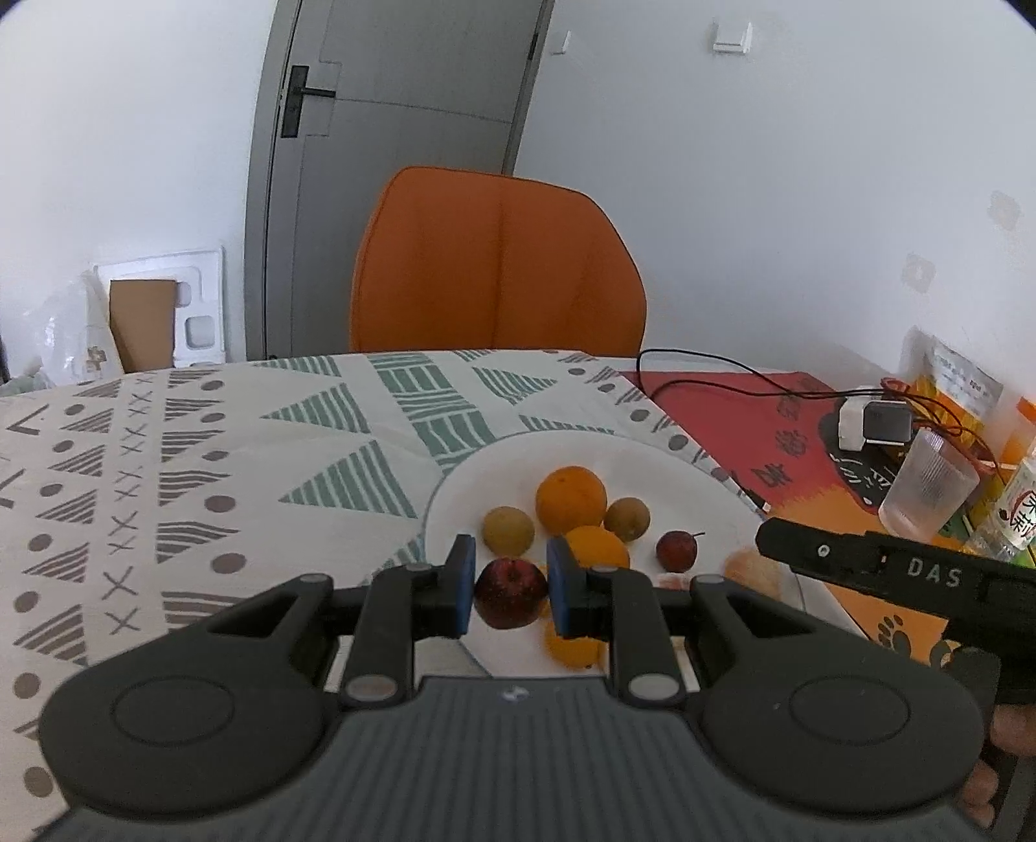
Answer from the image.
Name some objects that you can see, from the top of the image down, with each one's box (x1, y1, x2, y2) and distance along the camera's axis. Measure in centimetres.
- gray door: [265, 0, 542, 356]; 114.4 cm
- orange chair: [350, 167, 646, 356]; 63.2 cm
- white plastic tray: [95, 249, 226, 367]; 129.1 cm
- brown cardboard piece: [109, 279, 177, 373]; 112.9 cm
- white round plate: [423, 431, 807, 677]; 27.4 cm
- orange fruit: [535, 466, 607, 536]; 25.8 cm
- orange fruit: [565, 525, 630, 568]; 22.9 cm
- orange fruit: [545, 620, 603, 670]; 19.9 cm

